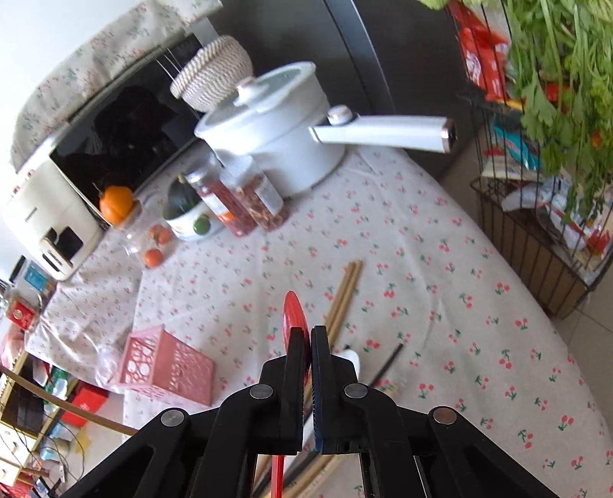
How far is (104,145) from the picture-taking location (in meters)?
0.50

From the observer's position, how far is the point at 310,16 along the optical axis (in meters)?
0.46

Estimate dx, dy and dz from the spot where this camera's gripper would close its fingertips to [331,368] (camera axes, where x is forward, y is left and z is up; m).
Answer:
(-0.040, -0.007, 0.000)

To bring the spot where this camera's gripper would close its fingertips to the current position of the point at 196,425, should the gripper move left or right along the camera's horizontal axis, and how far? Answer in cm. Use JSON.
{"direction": "left", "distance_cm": 3.1}

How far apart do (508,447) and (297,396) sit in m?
0.22

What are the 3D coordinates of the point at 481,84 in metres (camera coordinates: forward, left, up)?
(0.282, -0.240, 0.239)

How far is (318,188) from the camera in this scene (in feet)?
1.59

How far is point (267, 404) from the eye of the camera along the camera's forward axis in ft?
0.24

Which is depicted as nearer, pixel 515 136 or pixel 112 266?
pixel 515 136

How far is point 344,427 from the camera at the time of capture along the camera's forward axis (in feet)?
0.22

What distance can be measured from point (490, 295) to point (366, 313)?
0.14m

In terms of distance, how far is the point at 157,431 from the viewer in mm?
54

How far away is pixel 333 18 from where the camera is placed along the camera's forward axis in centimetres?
43.4

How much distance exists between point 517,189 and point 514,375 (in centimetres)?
32.1

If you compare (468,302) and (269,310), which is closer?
(468,302)

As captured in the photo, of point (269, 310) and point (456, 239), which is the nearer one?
point (456, 239)

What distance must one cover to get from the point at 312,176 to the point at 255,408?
0.43 m

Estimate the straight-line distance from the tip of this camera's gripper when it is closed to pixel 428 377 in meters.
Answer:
0.17

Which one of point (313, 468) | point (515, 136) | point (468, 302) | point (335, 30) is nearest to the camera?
point (313, 468)

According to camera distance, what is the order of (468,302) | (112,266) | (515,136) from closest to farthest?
(468,302) → (515,136) → (112,266)

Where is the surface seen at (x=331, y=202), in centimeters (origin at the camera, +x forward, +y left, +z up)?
(44.9, -3.9, 8.8)

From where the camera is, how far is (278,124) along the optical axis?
1.254 feet

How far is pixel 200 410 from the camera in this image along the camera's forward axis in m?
0.31

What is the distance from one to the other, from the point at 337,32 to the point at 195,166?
0.42 m

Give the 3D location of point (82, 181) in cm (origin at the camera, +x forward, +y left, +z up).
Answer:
(49.1, 53.2, 17.9)

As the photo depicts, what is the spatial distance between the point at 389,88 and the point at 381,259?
414mm

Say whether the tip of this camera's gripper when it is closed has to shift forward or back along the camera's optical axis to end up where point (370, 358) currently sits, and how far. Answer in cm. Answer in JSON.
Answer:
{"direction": "forward", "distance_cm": 14.4}
